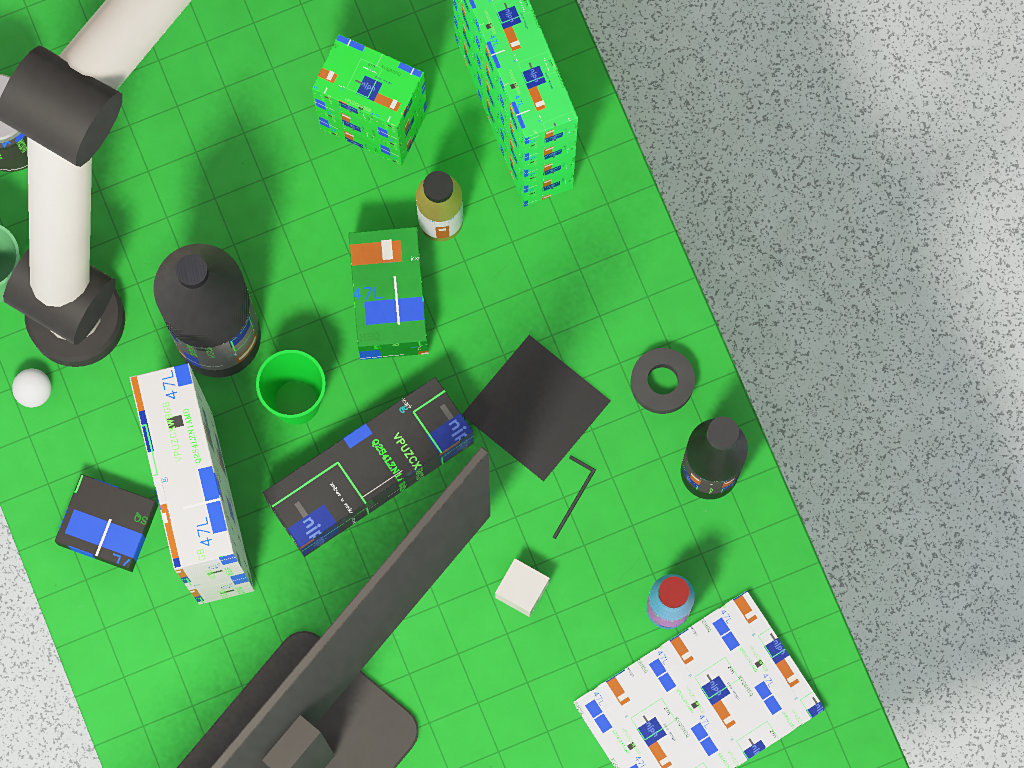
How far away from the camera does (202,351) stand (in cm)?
341.8

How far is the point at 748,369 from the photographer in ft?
13.880

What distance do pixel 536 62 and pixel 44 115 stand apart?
0.539 meters

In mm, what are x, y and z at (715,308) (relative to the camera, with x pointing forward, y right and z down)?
(4245, 251, -93)

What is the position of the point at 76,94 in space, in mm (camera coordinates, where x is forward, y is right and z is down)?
(3015, -382, -254)

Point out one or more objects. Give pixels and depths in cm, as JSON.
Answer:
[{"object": "bottle", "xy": [439, 206], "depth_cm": 346.0}, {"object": "box", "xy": [520, 93], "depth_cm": 332.0}]

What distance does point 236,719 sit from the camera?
3475mm

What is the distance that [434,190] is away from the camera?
3439mm

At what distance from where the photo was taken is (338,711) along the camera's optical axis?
3.477m

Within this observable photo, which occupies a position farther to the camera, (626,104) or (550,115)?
(626,104)

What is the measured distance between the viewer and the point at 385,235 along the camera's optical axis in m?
3.510

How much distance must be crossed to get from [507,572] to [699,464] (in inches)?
9.32

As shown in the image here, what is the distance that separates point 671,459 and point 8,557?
40.24 inches

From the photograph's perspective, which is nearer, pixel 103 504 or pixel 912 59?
pixel 103 504

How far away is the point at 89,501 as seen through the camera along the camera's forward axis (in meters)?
3.496

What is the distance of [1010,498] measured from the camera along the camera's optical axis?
165.38 inches

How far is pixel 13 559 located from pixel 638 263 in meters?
1.017
